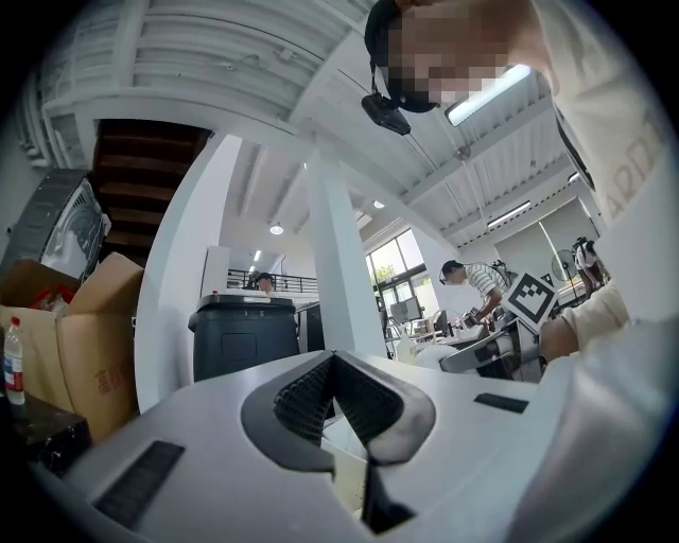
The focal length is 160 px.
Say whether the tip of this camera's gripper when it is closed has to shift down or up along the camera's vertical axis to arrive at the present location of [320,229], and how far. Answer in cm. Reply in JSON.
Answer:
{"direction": "up", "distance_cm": 31.6}

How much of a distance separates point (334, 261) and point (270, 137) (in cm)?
128.7

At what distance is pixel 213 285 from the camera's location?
1.493 metres

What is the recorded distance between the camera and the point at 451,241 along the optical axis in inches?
153.83

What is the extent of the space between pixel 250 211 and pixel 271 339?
259.48 inches

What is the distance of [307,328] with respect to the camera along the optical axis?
115.9cm

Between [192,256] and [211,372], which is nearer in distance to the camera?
[211,372]

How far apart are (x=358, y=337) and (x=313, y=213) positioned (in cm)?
87.1

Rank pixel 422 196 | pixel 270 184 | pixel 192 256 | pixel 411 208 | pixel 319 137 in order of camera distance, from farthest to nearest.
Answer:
pixel 270 184 > pixel 411 208 > pixel 422 196 > pixel 319 137 > pixel 192 256

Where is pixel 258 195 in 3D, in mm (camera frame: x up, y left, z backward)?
(2835, 2962, -5319)

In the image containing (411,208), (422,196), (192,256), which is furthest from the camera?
(411,208)

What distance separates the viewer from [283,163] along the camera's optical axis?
445.9cm

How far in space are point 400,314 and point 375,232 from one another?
4.210 metres

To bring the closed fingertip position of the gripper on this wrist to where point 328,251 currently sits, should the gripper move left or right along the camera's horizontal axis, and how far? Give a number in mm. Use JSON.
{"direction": "left", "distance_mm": 59}

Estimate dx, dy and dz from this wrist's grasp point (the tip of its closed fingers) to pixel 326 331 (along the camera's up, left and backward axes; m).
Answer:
(-0.274, 0.069, -0.724)

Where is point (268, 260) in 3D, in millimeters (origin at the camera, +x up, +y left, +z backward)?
(459, 2912, -6489)

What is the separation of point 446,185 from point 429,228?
3.090 feet

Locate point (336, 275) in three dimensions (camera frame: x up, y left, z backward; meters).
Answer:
(-0.021, 0.003, -0.803)

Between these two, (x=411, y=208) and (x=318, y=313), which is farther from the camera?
(x=411, y=208)

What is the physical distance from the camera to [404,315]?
10.684ft

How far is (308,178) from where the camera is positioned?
129.4 centimetres

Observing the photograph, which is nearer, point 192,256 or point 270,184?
point 192,256

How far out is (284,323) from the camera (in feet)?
2.723

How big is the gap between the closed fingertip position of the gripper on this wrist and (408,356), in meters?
0.744

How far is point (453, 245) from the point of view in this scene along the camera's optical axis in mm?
4124

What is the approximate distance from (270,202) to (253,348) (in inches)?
246.89

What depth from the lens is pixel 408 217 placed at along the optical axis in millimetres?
2531
